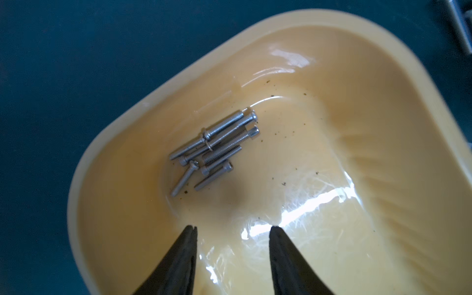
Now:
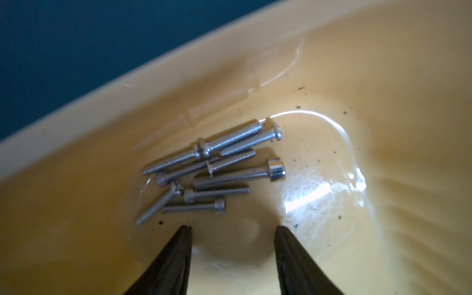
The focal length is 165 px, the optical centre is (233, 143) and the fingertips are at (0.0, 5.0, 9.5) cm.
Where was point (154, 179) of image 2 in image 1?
[178, 161]
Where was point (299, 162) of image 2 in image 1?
[279, 135]
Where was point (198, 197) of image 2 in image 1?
[211, 169]
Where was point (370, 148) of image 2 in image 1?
[328, 117]
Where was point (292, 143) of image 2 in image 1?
[272, 122]
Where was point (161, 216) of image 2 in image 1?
[186, 187]
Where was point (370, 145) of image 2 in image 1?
[327, 115]
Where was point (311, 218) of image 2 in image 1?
[295, 176]
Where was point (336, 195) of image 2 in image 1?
[310, 156]
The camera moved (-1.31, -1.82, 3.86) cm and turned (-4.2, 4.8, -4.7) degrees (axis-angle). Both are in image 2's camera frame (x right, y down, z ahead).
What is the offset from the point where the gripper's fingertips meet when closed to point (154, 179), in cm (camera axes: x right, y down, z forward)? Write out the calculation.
Match in image 1: (178, 161)
Lens distortion: small
Corrected for the turn = (178, 161) rotated by (4.2, -4.8, 4.7) degrees = (162, 144)
Shift in y = 144 - 179 = -35 px
Pixels from centre = 144 - 143 = 1 px
Depth = (focal length × move down - pixels from centre × move ahead) / shift = (165 × (-1.82) - 1 × 3.86) / (-35) = (-300.3 - 3.86) / (-35) = -304.16 / (-35) = 8.7 cm
Right of the camera = (x - centre x) × depth / focal length = (154 - 233) × 8.7 / 165 = -4.2 cm
Down from the camera = (y - centre y) × depth / focal length = (179 - 143) × 8.7 / 165 = 1.9 cm
From the fingertips = (right, down, depth) - fingertips = (-4.2, 1.9, 8.7) - (0.0, 5.0, 9.5) = (-4.2, -3.1, -0.8) cm
Between the fingers? no
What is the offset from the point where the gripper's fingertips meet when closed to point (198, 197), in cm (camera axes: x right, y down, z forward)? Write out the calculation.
Match in image 1: (211, 169)
Lens distortion: small
Corrected for the turn = (211, 169) rotated by (4.2, -4.8, 4.7) degrees = (195, 155)
Shift in y = 155 - 197 = -42 px
Pixels from centre = 155 - 143 = 12 px
Depth = (focal length × move down - pixels from centre × move ahead) / shift = (165 × (-1.82) - 12 × 3.86) / (-42) = (-300.3 - 46.32) / (-42) = -346.62 / (-42) = 8.3 cm
Right of the camera ≈ -1.8 cm
Down from the camera ≈ 2.5 cm
From the fingertips = (right, down, depth) - fingertips = (-1.8, 2.5, 8.3) - (0.0, 5.0, 9.5) = (-1.8, -2.5, -1.2) cm
Between the fingers? no
